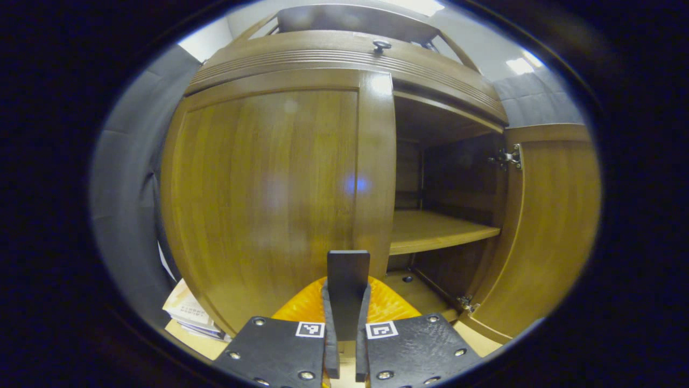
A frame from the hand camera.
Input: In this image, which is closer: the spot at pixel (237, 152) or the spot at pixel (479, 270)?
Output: the spot at pixel (237, 152)
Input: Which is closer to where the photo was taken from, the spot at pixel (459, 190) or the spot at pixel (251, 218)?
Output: the spot at pixel (251, 218)
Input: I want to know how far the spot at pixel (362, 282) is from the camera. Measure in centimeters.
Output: about 12.0 cm
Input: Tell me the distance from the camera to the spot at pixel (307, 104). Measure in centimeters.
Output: about 13.7 cm
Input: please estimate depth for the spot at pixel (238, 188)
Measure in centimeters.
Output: about 13.9 cm
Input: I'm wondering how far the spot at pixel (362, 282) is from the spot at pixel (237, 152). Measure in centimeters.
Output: about 17.1 cm
